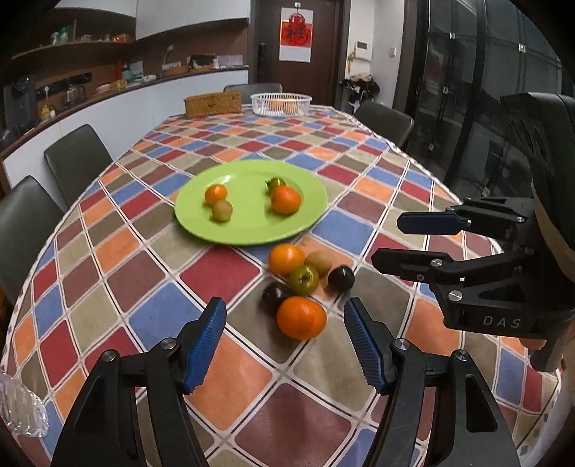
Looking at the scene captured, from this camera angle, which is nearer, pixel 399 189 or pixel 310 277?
pixel 310 277

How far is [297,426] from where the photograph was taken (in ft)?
0.411

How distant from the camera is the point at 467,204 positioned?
0.432 feet

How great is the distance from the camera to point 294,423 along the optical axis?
12.7cm

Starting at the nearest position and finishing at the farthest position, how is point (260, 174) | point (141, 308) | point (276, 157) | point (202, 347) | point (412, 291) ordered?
point (202, 347)
point (141, 308)
point (412, 291)
point (260, 174)
point (276, 157)

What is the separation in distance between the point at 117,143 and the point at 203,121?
84.2cm

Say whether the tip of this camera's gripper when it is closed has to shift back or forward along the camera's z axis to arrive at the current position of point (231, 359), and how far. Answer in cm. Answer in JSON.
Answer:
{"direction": "forward", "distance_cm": 3.3}

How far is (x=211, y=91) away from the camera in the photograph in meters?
1.512

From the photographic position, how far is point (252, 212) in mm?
298

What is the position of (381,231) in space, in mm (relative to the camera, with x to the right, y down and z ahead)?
(135, -18, 290)

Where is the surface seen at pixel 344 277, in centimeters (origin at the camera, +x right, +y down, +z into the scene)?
(5.7, 3.2, 20.6)

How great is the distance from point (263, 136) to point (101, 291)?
1.772ft

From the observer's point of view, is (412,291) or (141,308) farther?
(412,291)

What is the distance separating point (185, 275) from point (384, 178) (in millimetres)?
407

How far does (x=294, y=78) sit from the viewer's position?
6.206 feet

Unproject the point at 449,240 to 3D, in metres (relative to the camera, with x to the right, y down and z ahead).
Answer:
(0.268, -0.006, 0.287)

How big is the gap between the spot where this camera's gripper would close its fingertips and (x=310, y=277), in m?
0.075

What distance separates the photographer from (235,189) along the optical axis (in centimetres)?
33.8

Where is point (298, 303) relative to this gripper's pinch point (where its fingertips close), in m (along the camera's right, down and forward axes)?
(0.011, 0.011, 0.038)

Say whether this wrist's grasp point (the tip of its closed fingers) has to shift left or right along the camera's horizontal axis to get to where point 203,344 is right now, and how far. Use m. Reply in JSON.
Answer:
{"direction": "left", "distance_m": 0.034}

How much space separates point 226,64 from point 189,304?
220.4cm

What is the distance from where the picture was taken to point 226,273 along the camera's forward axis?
229mm

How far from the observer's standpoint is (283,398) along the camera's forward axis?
142 mm

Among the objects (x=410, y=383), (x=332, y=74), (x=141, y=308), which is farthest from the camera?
(x=332, y=74)

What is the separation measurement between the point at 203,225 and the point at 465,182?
1.568 m

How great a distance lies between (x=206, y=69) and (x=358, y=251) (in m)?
2.048
